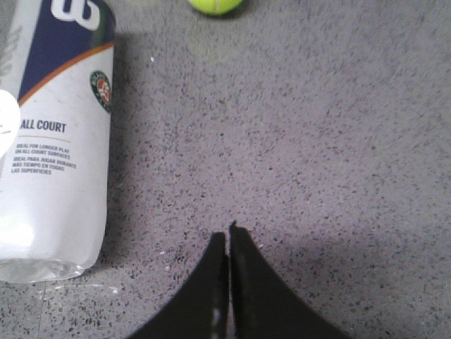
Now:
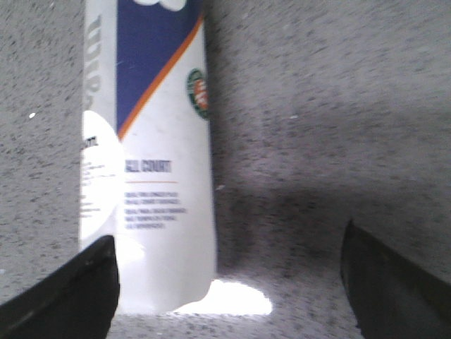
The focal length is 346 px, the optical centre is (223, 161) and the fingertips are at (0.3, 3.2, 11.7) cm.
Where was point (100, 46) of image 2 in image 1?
[17, 44]
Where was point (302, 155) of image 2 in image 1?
[196, 155]
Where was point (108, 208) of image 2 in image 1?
out of view
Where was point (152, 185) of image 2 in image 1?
[44, 139]
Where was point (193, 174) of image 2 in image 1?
[87, 142]
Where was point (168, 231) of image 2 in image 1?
[54, 177]
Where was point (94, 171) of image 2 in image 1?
out of view
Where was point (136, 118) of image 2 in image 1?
[38, 90]
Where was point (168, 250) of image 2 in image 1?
[52, 195]
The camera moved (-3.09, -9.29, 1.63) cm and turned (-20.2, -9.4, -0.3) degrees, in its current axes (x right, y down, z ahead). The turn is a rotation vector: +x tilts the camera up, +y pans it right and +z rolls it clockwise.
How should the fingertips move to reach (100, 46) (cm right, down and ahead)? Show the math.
Match in image 1: (17, 44)
Lens distortion: small
Without the rotation = (17, 44) rotated by (20.2, 9.4, 0.3) degrees = (57, -100)
Disparity in y = -100 - 46 = -146 px
Pixels from centre = -100 - 161 = -261 px
Depth = (focal length * move down - pixels from centre * move ahead) / disparity = (346 * (-9.29) - (-261) * 1.63) / (-146) = (-3214.34 - (-425.43)) / (-146) = -2788.91 / (-146) = 19.1 cm
Right of the camera = (x - centre x) * depth / focal length = (100 - 223) * 19.1 / 346 = -6.8 cm
Down from the camera = (y - centre y) * depth / focal length = (46 - 161) * 19.1 / 346 = -6.3 cm
From the fingertips = (right, down, depth) - fingertips = (-6.8, -6.3, 19.1) - (0.3, 3.2, 11.7) = (-7.1, -9.5, 7.4) cm
Would the fingertips close on that exact spot? no
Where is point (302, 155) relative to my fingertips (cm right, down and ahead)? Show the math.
Match in image 1: (196, 155)
Lens distortion: small
Without the rotation = (196, 155) rotated by (20.2, 9.4, 0.3) degrees = (254, 26)
Disparity in y = 26 - 155 = -129 px
Pixels from centre = 26 - 161 = -135 px
Depth = (focal length * move down - pixels from centre * move ahead) / disparity = (346 * (-9.29) - (-135) * 1.63) / (-129) = (-3214.34 - (-220.05)) / (-129) = -2994.29 / (-129) = 23.2 cm
Right of the camera = (x - centre x) * depth / focal length = (302 - 223) * 23.2 / 346 = 5.3 cm
Down from the camera = (y - centre y) * depth / focal length = (155 - 161) * 23.2 / 346 = -0.4 cm
From the fingertips = (right, down, depth) - fingertips = (5.3, -0.4, 23.2) - (0.3, 3.2, 11.7) = (5.0, -3.6, 11.5) cm
Would the fingertips close on that exact spot? no
